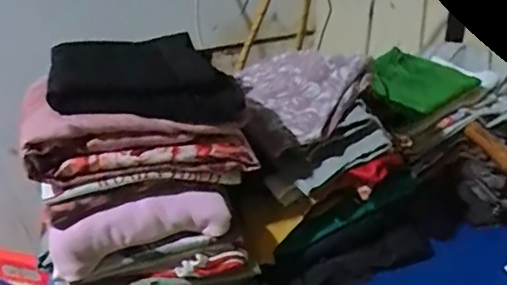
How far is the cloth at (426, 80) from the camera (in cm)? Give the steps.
Endpoints: (373, 60), (462, 94)
Real size ~ 16.7 cm
Apparent size = sqrt((462 - 373)**2 + (94 - 60)**2) = 95 px
Focal length ~ 520 px
Distance = focal length * real size / apparent size = 520 * 16.7 / 95 = 91.4 cm
